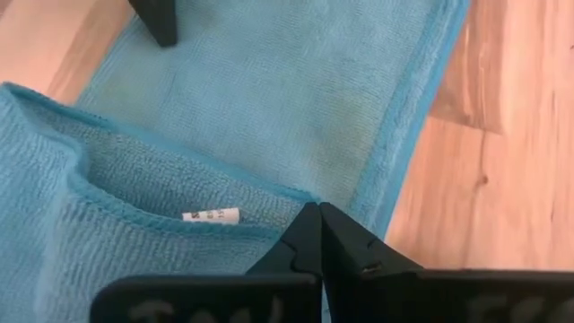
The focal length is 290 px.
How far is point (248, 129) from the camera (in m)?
0.135
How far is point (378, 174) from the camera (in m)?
0.129
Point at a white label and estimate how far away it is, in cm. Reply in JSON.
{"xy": [211, 215], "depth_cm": 12.2}
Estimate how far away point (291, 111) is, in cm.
13.7
